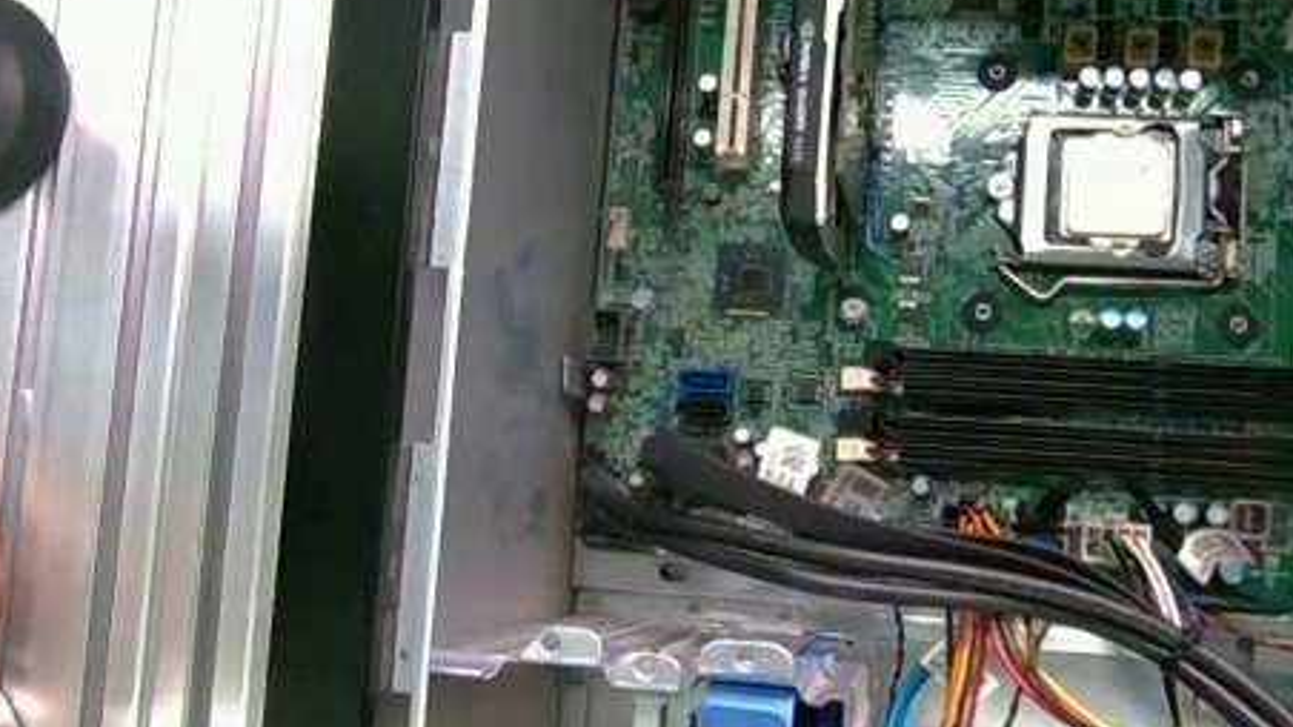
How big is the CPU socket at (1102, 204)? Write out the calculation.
Actual size ≈ 7.2 cm
Edge pixels: (996, 204), (1240, 204)
Size in pixels = 1240 - 996 = 244 px
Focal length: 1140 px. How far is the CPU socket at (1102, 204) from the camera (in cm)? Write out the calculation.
Distance = focal length * actual size / size in pixels = 1140 * 7.2 / 244 = 33.6 cm
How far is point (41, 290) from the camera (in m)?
0.403
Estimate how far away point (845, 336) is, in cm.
34.8
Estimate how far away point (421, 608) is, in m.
0.201
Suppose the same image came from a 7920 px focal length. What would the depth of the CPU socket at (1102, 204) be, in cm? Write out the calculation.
Distance = focal length * actual size / size in pixels = 7920 * 7.2 / 244 = 233.7 cm
